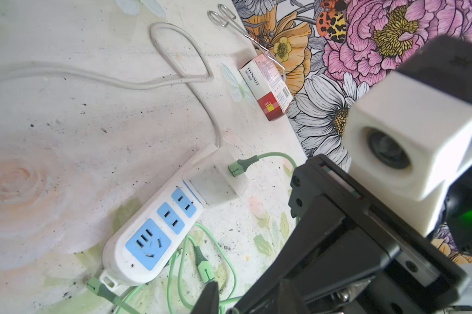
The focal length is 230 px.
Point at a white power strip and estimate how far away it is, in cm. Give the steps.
Pixel: (139, 249)
Opposite edges: (146, 202), (183, 239)
Size in the image = sqrt((183 - 146)^2 + (239 - 202)^2) = 52 px
Actual size: about 5.3 cm
Distance from the camera = focal length * actual size / size in the image = 230 * 5.3 / 52 = 23.4 cm
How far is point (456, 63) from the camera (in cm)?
7.6
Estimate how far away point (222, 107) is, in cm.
43.6
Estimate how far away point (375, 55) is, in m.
0.59
